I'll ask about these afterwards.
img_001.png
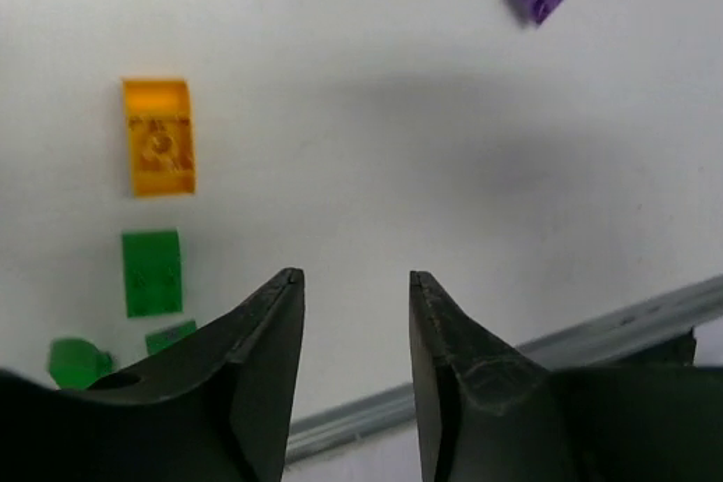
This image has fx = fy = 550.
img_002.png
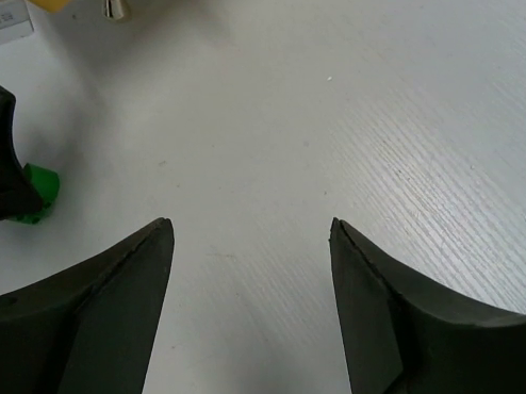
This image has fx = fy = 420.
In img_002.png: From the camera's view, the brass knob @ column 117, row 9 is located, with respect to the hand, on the left.
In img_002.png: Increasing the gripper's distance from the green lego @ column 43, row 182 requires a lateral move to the right.
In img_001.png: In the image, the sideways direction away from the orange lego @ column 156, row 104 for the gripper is right.
